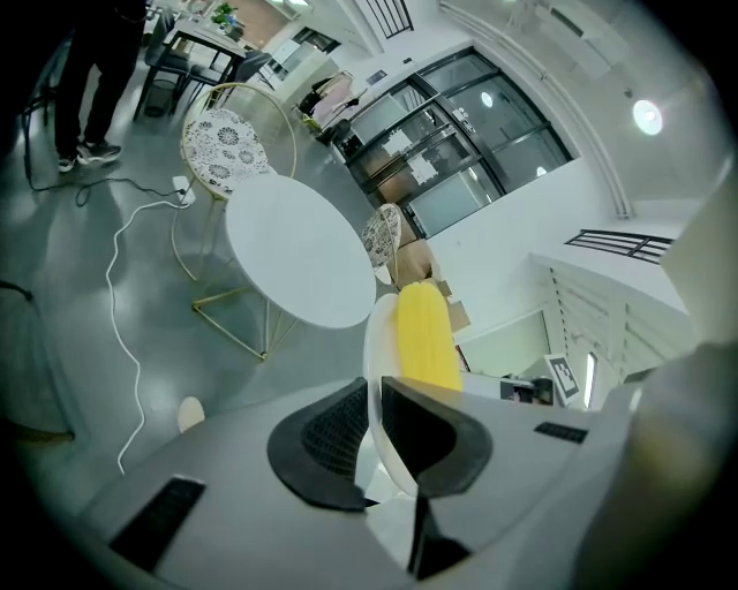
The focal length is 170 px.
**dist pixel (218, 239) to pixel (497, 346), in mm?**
about 4805mm

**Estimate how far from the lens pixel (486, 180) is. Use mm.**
about 2825mm

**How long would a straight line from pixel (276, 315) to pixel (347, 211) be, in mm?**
about 2316mm

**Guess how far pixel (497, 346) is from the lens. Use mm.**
about 3394mm

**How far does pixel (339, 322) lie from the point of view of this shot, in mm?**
about 391mm

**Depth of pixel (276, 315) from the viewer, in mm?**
about 912mm

